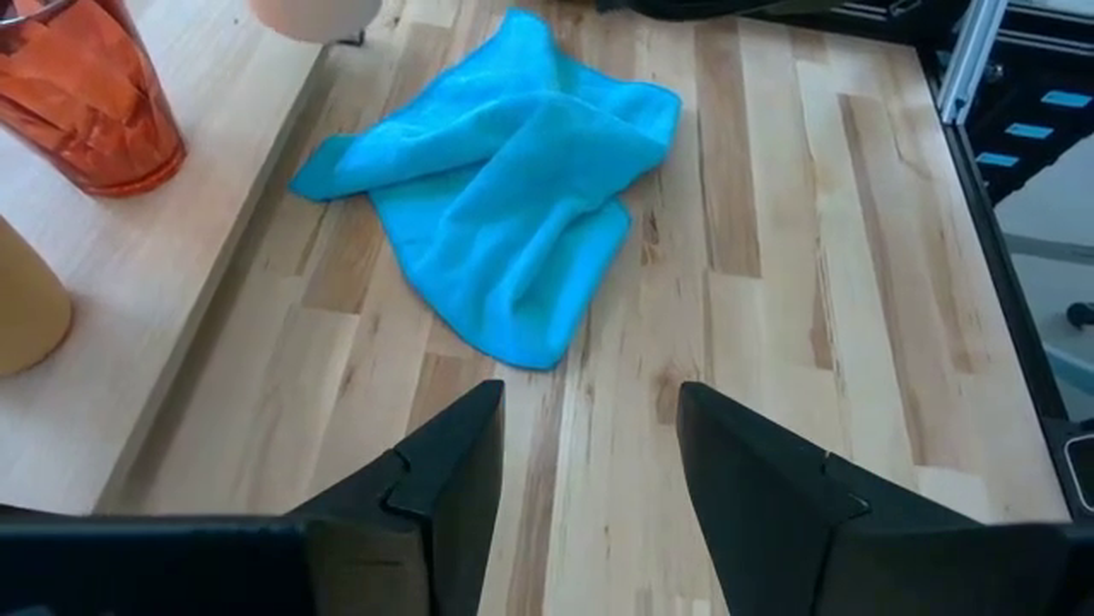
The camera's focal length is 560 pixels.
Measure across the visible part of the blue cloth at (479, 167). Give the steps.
Physical size ≈ 19.8 cm
Edges: (390, 117), (619, 246)
Size in the image = sqrt((619 - 390)^2 + (246 - 117)^2) = 263 px
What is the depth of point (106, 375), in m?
0.269
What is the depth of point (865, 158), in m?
0.471
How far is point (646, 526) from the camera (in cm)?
30.9
